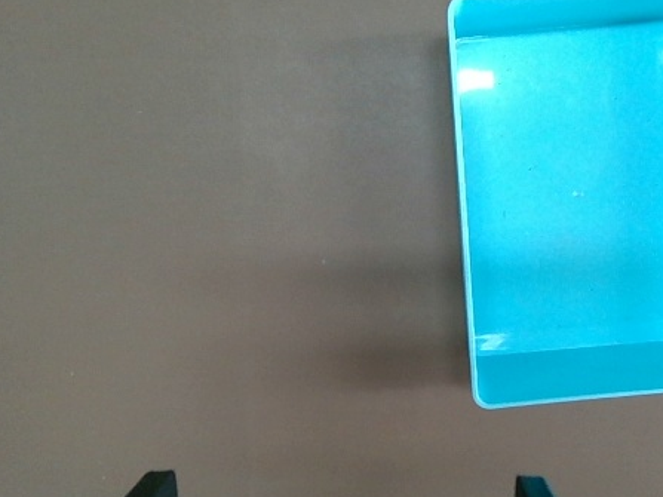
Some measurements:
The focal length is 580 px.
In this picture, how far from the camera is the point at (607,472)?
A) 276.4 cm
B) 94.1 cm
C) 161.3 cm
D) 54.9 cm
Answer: D) 54.9 cm
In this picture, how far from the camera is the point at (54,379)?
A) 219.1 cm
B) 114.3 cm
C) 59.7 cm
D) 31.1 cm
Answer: C) 59.7 cm
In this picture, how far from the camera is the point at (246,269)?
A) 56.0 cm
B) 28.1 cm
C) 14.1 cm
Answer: A) 56.0 cm
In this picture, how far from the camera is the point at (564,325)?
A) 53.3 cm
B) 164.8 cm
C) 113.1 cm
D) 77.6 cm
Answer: A) 53.3 cm
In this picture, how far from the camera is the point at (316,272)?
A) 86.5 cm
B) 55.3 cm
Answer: B) 55.3 cm
